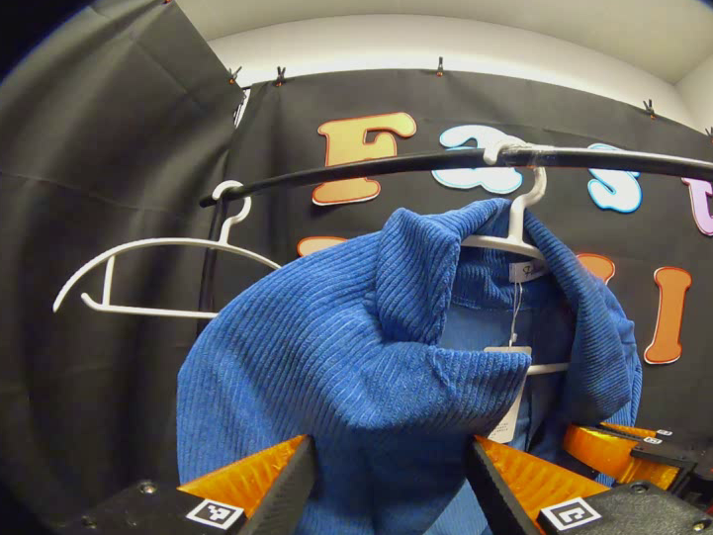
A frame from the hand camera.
**Question:** What's the camera depth reading for the surface at (309, 463)? A rough figure will do. Reply in plain English.
**Answer:** I'd estimate 111mm.

**Question:** Measure the surface at (309, 463) to the surface at (428, 142), straight line. A rough figure will do. Reply in plain English.
**Answer:** 797mm or so.

**Question:** Give the depth of the surface at (519, 173) relative to the camera. A rough figure will do. Reply in plain English.
**Answer:** It's roughly 652mm from the lens.

**Question:** How much distance separates the camera from the surface at (308, 328)? A rough figure will do. Reply in plain English.
**Answer:** 122mm from the camera.

**Question:** Which is at less depth: the surface at (329, 108) or the surface at (175, 199)? Reply in plain English.
**Answer:** That would be the surface at (175, 199).

